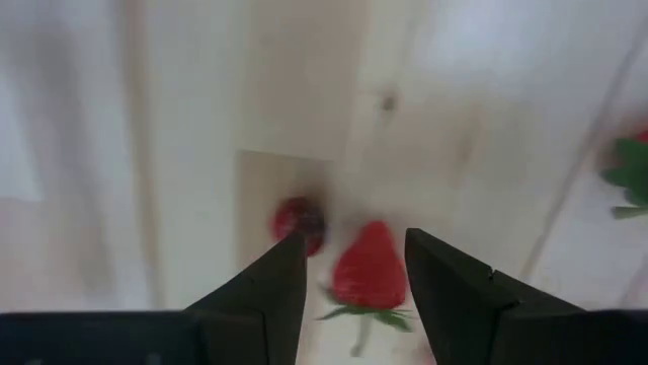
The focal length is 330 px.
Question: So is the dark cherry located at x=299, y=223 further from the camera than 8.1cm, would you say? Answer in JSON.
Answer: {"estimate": true}

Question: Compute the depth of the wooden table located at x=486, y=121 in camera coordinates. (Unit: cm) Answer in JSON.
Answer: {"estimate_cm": 12.0}

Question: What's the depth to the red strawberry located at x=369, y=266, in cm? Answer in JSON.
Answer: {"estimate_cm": 13.6}

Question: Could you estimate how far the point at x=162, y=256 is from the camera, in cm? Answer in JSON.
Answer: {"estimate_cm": 15.4}

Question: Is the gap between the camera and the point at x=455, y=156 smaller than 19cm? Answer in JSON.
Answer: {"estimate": true}

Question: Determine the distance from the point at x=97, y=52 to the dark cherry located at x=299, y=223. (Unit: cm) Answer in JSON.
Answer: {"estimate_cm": 9.7}

